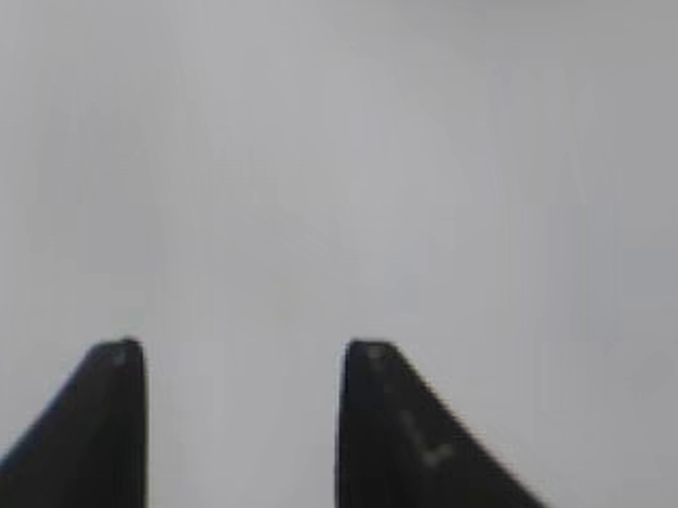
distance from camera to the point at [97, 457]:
9 centimetres.
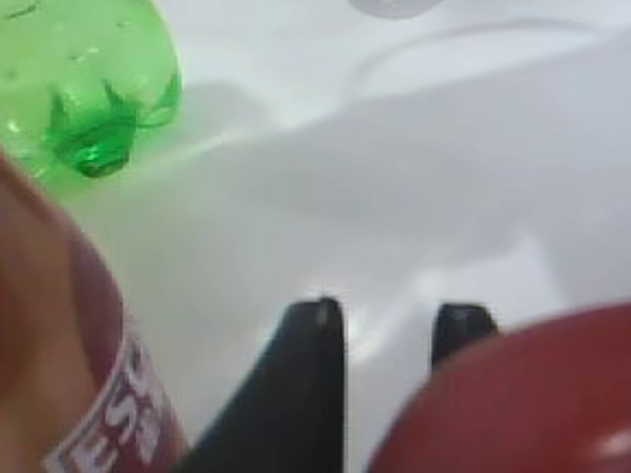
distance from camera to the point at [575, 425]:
7 centimetres.
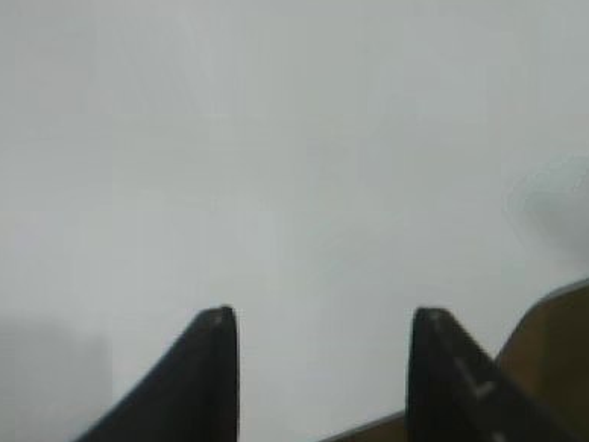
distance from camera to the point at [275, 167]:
33 centimetres.
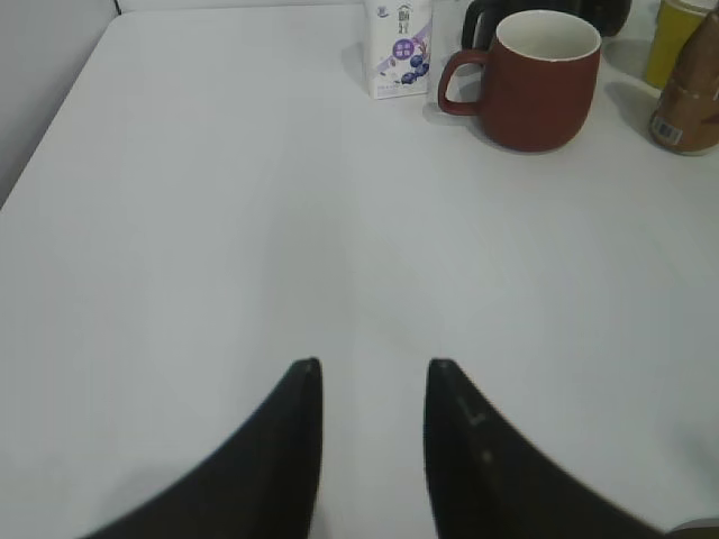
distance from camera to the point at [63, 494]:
28 centimetres.
